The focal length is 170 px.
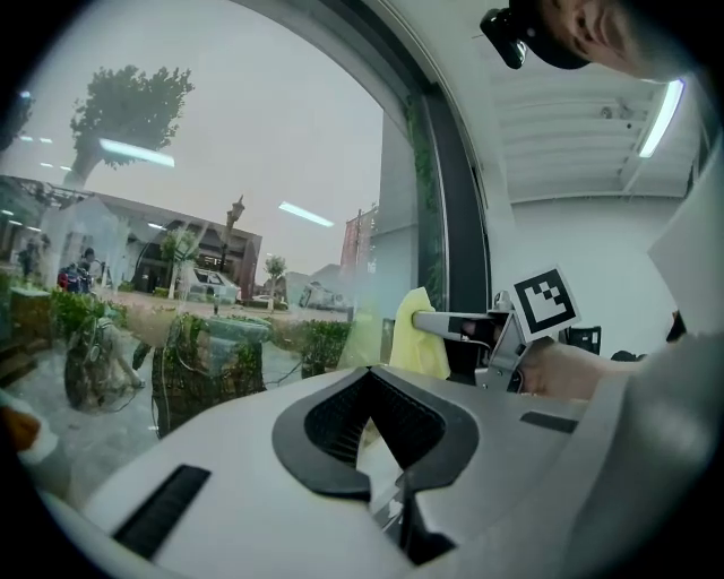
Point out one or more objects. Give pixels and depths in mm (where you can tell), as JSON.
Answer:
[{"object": "cloth", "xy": [412, 339], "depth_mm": 223}, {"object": "glass", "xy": [226, 204]}]

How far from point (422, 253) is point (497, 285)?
1.018 metres

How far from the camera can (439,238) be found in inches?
22.33

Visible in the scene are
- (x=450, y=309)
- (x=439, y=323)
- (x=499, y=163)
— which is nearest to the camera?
(x=439, y=323)

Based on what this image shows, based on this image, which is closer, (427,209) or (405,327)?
(405,327)

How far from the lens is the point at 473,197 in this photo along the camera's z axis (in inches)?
20.16

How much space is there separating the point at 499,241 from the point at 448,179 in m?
1.002

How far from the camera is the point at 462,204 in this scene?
53.3 cm

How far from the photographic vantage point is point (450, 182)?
566 mm

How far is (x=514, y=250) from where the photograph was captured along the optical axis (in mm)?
1120

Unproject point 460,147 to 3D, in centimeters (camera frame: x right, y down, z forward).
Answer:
(41.9, -60.7, 56.1)

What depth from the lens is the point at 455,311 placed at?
20.23 inches

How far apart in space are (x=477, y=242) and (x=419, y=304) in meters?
0.422

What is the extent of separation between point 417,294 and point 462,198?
20.73 inches

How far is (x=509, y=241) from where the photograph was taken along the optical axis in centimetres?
114.2

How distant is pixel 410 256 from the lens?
2.061 feet

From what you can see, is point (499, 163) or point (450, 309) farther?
point (499, 163)

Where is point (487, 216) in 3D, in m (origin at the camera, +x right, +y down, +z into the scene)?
(1.071, -0.616, 1.246)
